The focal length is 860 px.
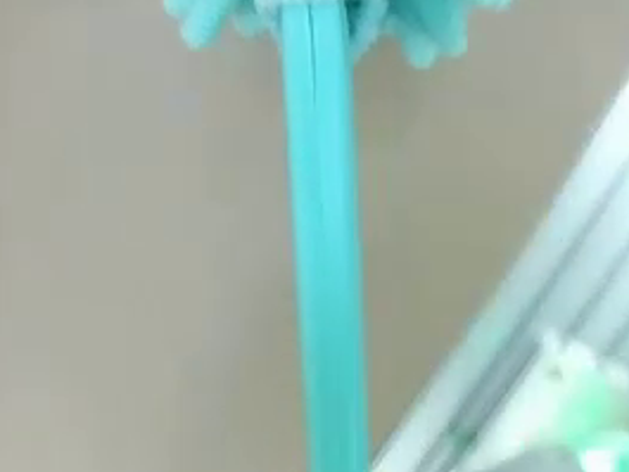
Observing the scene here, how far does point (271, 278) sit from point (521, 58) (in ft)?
0.450

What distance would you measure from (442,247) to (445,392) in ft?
0.637

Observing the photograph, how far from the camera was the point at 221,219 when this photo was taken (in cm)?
35.6

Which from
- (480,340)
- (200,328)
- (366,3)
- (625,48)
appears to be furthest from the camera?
(480,340)

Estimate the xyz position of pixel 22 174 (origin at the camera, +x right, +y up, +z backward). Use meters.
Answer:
(-0.124, 0.027, -0.353)

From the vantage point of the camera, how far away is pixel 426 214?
0.353m

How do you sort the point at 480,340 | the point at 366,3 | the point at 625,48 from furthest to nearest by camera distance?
1. the point at 480,340
2. the point at 625,48
3. the point at 366,3

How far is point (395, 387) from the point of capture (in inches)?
14.74

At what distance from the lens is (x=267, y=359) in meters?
0.373

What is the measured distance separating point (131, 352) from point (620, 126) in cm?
30.3

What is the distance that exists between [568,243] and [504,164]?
17.3 centimetres

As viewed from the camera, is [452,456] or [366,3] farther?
[452,456]

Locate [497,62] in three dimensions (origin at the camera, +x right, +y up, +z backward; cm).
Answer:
(7.3, 6.9, -33.4)

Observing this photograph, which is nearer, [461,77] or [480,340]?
[461,77]

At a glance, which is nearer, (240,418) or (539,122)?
(539,122)

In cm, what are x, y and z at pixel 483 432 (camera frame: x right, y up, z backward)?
(10.7, -12.3, -52.9)

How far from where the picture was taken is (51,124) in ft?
1.137

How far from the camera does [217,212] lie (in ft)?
1.166

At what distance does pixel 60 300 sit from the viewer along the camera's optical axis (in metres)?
0.368

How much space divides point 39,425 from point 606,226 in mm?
337

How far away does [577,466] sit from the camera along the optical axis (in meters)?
0.504

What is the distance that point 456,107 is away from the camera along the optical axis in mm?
340

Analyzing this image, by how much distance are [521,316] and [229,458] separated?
0.212 metres
